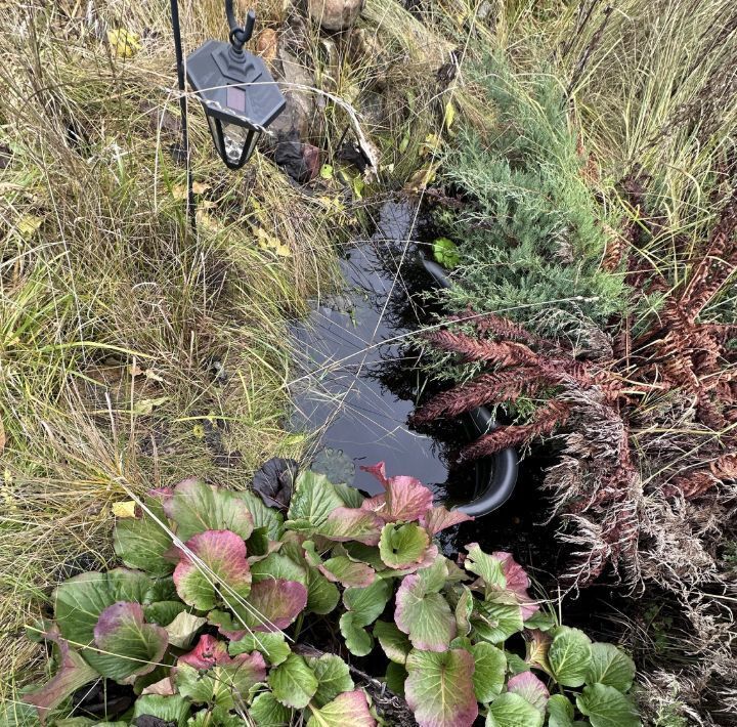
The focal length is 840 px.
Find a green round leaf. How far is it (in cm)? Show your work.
Pixel: (92, 604)
Opposite edges: (79, 650), (117, 568)
Apparent size = √((117 - 79)² + (650 - 568)²) = 90 px
Real size ≈ 13.3 cm
Distance = focal length · real size / apparent size = 840 · 13.3 / 90 = 124.1 cm
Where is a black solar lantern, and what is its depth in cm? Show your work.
Pixel: (233, 92)
Opposite edges: (227, 0), (242, 166)
Apparent size = √((242 - 227)² + (166 - 0)²) = 167 px
Real size ≈ 25.0 cm
Distance = focal length · real size / apparent size = 840 · 25.0 / 167 = 125.7 cm
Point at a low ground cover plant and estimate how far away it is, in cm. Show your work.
Pixel: (527, 212)
Opposite edges: (490, 56), (556, 335)
Apparent size = √((556 - 490)² + (335 - 56)²) = 287 px
Real size ≈ 58.2 cm
Distance = focal length · real size / apparent size = 840 · 58.2 / 287 = 170.3 cm
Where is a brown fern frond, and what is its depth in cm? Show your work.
Pixel: (485, 392)
Opposite edges: (413, 415), (559, 374)
Apparent size = √((559 - 413)² + (415 - 374)²) = 152 px
Real size ≈ 27.6 cm
Distance = focal length · real size / apparent size = 840 · 27.6 / 152 = 152.5 cm
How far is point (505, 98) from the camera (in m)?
1.94
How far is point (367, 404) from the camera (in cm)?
168.7
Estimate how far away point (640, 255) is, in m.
1.75
